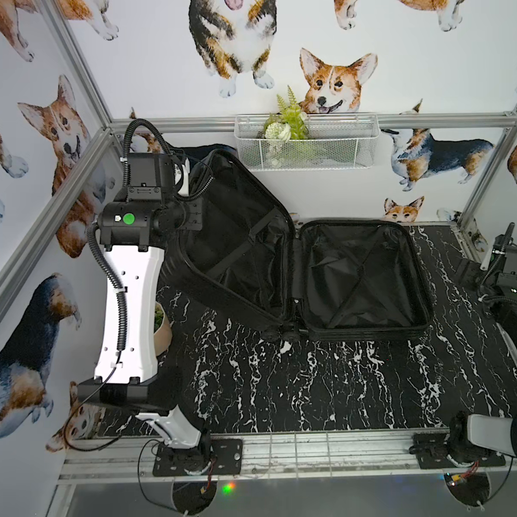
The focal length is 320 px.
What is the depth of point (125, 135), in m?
0.475
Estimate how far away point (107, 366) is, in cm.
41.3
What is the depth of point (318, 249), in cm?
115.4
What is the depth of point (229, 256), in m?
0.759
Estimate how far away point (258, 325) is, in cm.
97.6
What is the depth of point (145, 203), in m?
0.448
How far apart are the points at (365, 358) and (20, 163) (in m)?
0.925
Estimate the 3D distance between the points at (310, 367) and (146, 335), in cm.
54.8
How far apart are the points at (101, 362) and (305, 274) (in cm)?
70.5
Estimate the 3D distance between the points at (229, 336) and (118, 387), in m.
0.490
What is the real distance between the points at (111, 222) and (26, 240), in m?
0.358
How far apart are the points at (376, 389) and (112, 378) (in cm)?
65.4
